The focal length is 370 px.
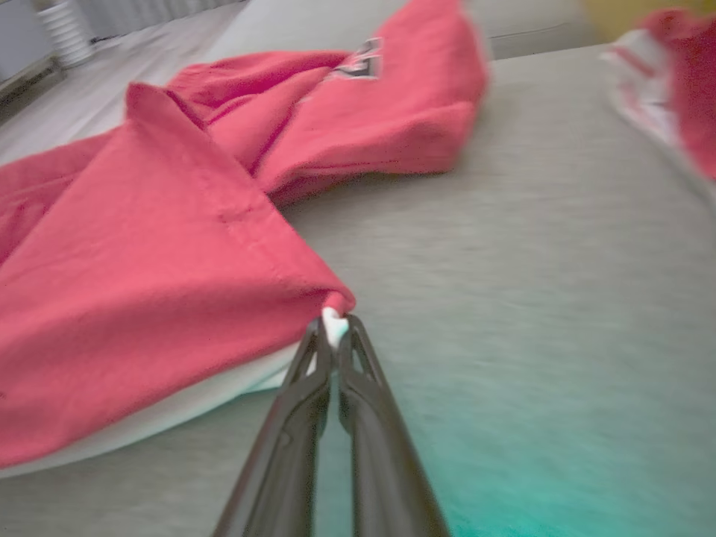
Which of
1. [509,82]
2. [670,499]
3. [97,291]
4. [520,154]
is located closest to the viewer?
[670,499]

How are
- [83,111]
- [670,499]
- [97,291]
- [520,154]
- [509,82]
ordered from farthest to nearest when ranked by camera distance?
[83,111] > [509,82] > [520,154] > [97,291] > [670,499]

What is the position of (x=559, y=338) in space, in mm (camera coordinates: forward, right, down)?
(110, 58, 20)

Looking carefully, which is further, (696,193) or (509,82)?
(509,82)

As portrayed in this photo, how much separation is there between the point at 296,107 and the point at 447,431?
0.512 feet

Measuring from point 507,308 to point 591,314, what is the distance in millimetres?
24

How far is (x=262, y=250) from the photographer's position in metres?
0.121

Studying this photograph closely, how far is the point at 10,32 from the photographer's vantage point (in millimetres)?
1944

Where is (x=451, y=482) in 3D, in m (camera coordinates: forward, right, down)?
(0.087, 0.023, 0.052)

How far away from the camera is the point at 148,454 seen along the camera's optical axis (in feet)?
0.324

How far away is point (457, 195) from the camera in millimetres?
160

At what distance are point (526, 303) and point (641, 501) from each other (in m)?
0.057

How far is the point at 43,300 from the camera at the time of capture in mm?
106

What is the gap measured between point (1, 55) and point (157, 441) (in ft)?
9.429

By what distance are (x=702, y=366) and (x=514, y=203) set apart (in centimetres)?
8.0

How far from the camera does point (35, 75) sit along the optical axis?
2.416m

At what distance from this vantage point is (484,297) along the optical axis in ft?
0.401

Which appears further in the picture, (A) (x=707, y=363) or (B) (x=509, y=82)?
(B) (x=509, y=82)

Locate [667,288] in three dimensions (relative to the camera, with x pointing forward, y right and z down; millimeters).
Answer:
(117, 95, 6)

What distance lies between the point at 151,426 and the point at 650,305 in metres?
0.154

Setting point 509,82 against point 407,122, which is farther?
point 509,82

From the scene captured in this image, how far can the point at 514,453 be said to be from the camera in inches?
3.56

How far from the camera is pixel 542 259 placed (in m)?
0.130
